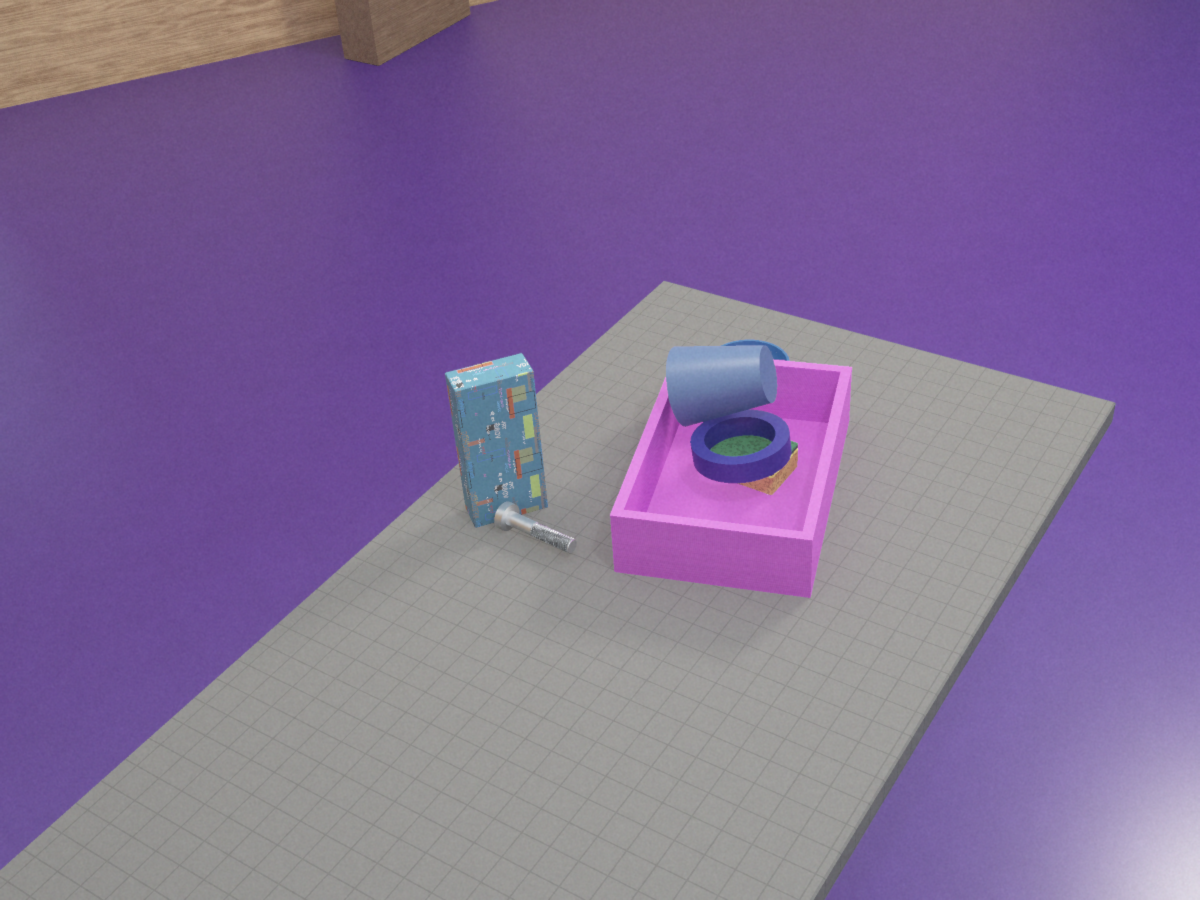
i need the depth for the box located at <497, 437>
I need it in meters.
Answer:
1.48
From the camera's viewpoint, is the spot at pixel <369, 225> closer in than the bolt located at <531, 527>?
Answer:
no
Depth to the spot at pixel <747, 81>, please. I need it in meters.
Answer:
3.99
